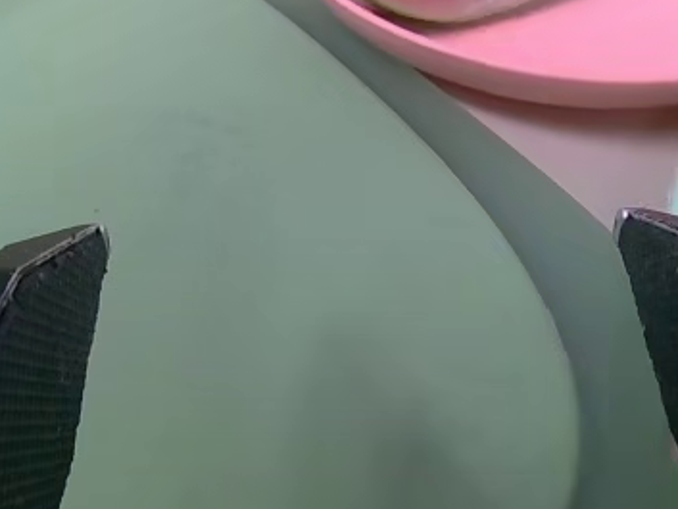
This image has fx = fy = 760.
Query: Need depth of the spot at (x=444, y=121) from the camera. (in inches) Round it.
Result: 9 inches
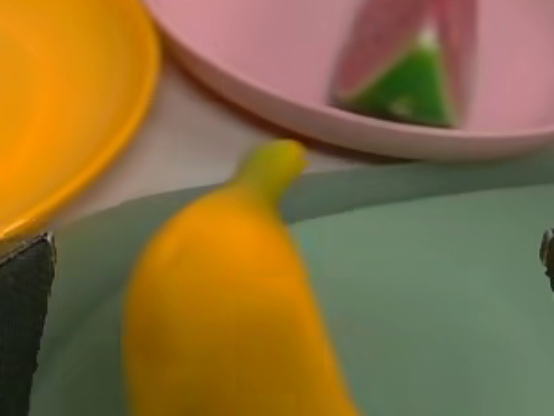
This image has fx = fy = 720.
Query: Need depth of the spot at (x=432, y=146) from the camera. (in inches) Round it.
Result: 9 inches
